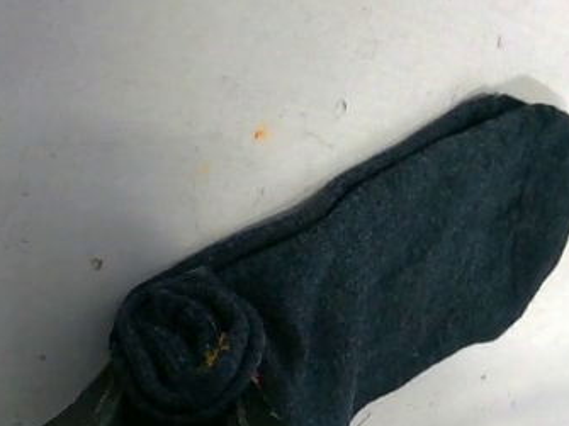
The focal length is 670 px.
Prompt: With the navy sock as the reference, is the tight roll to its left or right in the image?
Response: Left

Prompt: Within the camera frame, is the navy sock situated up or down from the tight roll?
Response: Up

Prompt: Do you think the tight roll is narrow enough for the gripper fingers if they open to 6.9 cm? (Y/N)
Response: Y

